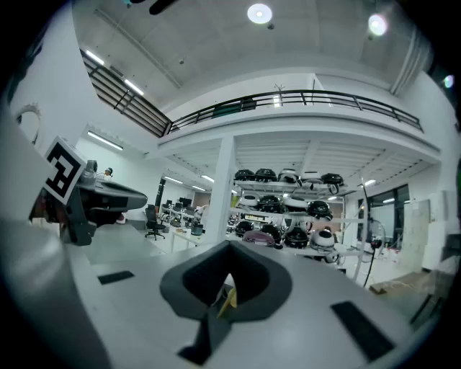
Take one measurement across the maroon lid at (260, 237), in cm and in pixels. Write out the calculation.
True size ≈ 24.8 cm
Opposite edges: (244, 234), (274, 240)
Apparent size = √((274 − 244)² + (240 − 234)²) = 31 px
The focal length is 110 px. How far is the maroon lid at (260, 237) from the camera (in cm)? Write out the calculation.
Depth = focal length × true size / apparent size = 110 × 24.8 / 31 = 88.0 cm
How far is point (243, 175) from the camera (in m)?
1.583
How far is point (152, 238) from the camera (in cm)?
280.2
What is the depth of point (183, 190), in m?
6.165
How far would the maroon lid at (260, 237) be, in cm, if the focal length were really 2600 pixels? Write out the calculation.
Depth = focal length × true size / apparent size = 2600 × 24.8 / 31 = 2080.0 cm
